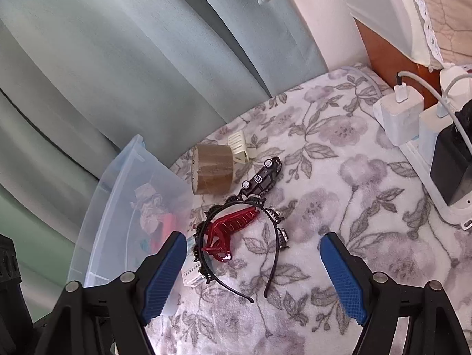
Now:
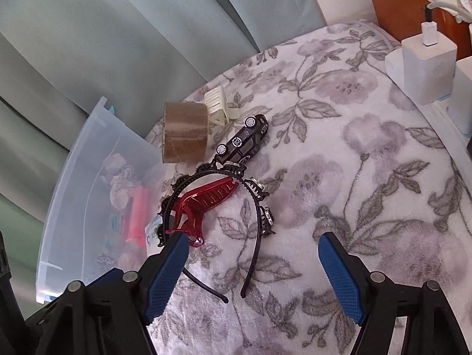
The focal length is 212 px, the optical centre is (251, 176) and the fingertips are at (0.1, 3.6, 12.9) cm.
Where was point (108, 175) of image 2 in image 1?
[138, 202]
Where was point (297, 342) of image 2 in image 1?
[308, 328]
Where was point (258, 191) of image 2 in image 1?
[276, 217]
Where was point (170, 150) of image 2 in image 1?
[202, 184]
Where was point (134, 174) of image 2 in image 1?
[162, 202]
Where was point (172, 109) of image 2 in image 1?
[203, 151]
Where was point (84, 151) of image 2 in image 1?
[125, 182]
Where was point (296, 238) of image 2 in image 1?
[305, 250]
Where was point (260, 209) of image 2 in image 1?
[277, 230]
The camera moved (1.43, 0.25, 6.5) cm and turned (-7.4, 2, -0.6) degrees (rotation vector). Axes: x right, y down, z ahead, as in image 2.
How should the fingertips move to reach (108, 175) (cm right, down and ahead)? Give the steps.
In image 1: (138, 202)
Lens distortion: too large to triangulate
Estimated depth: about 24.0 cm
Right of the camera: about -19.3 cm
Down from the camera: about -0.1 cm
From the fingertips = (right, down, depth) - fingertips = (-19.3, -0.1, 24.0) - (0.1, 3.6, 12.9) = (-19.4, -3.7, 11.1) cm
Would closing now pinch that exact spot? no
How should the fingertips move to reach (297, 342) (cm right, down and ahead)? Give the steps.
In image 1: (308, 328)
Lens distortion: large, but it mostly cancels out here
Without the rotation = (308, 328) rotated by (7.4, -2, 0.6) degrees = (295, 289)
Parallax in y = 289 - 342 = -53 px
Pixels from centre = 289 - 176 = 113 px
Depth = (focal length * move down - pixels from centre * move ahead) / parallax = (212 * 0.25 - 113 * 6.5) / (-53) = (53 - 734.5) / (-53) = -681.5 / (-53) = 12.9 cm
Right of the camera: about 3.6 cm
Down from the camera: about 13.3 cm
From the fingertips = (right, down, depth) - fingertips = (3.6, 13.3, 12.9) - (0.1, 3.6, 12.9) = (3.5, 9.7, 0.0) cm
Would closing now pinch that exact spot? no
